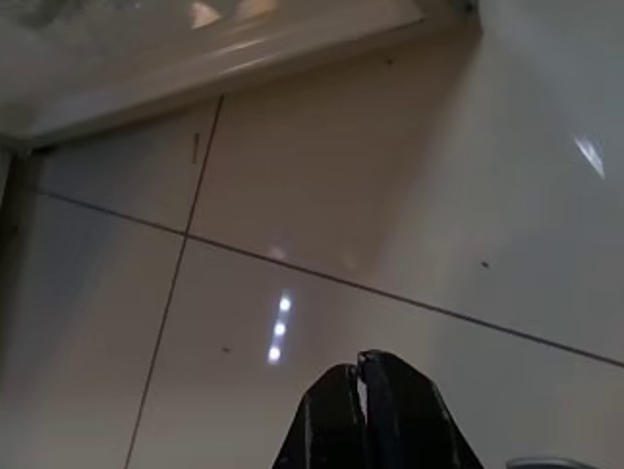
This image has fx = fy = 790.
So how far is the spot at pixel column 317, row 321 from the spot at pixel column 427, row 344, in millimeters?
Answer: Around 117mm.
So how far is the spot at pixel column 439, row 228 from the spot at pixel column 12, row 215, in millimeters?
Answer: Around 559mm.
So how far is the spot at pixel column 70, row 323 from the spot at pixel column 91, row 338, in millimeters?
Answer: Around 38mm.
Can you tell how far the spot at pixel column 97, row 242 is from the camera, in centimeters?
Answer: Around 91cm.
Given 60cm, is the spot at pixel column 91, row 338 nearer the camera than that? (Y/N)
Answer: N.
